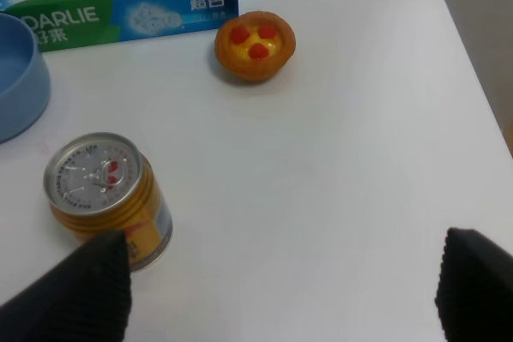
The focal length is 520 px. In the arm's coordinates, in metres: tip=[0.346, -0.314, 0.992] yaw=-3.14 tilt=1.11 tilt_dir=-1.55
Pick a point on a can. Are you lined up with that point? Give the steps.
Can: pixel (106, 196)
Going straight down, the gripper lands: below the image
Gap right in the image: about -0.103 m
Gap up in the image: about 0.128 m
Image right, in the arm's axes = (cos(yaw), sin(yaw)) = (cos(-3.14), sin(-3.14)) = (-1.000, -0.002)
Image up, in the arm's axes = (-sin(yaw), cos(yaw)) = (0.002, -1.000)
Move = gap right * image right + gap up * image up = -0.103 * (-1.000, -0.002) + 0.128 * (0.002, -1.000) = (0.103, -0.128) m
New position = tip + move = (0.346, -0.314) + (0.103, -0.128) = (0.449, -0.442) m
Length of the move = sqrt(0.103^2 + (-0.128)^2) = 0.164 m
Lined up (within 0.02 m)? 0.164 >= 0.02, so no
